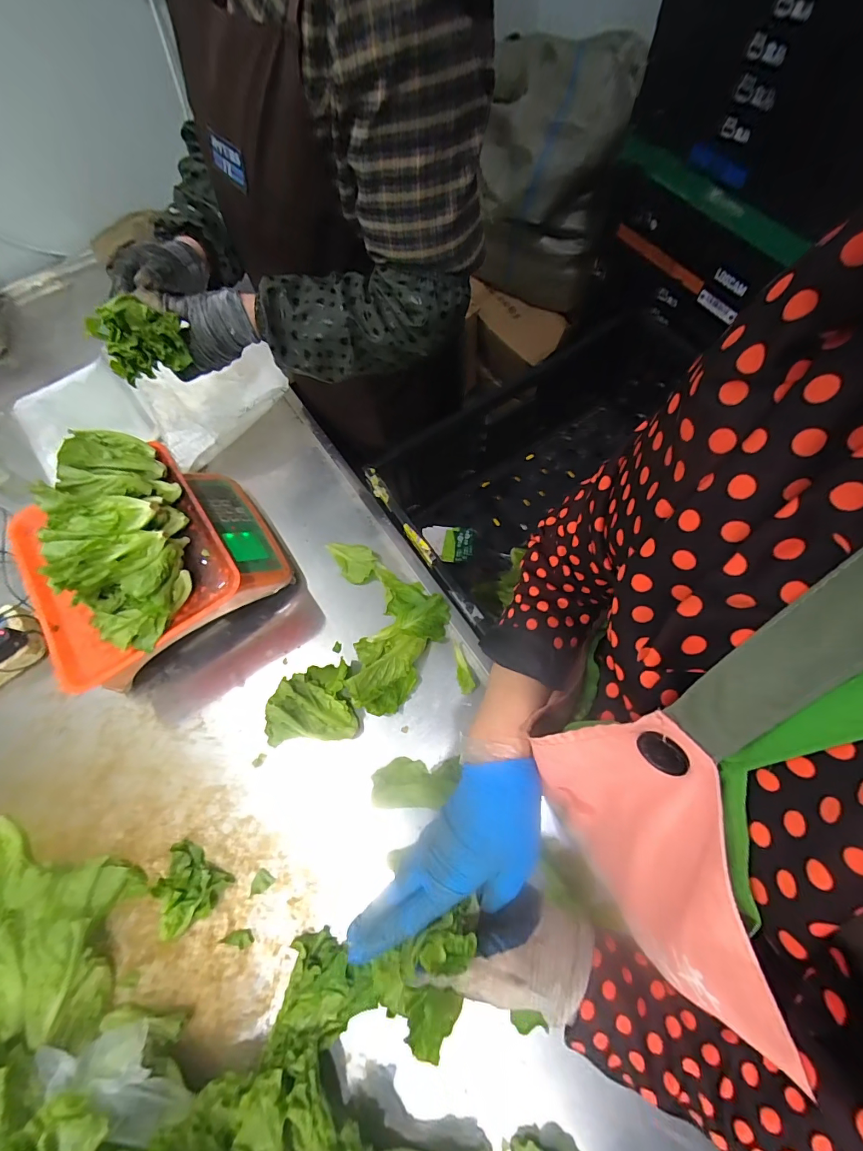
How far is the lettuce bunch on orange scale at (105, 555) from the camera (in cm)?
52.9
